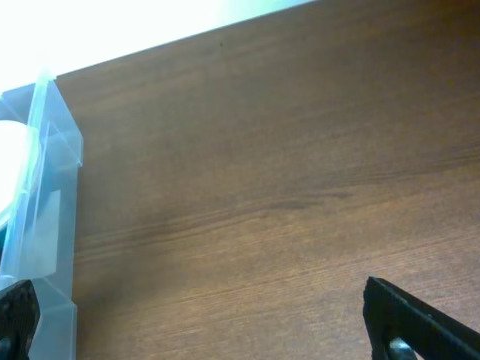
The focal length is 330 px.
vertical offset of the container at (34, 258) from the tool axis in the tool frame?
You'd move 4.9 inches down.

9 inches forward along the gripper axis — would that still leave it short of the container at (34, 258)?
No

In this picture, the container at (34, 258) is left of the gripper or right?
Left, no doubt.

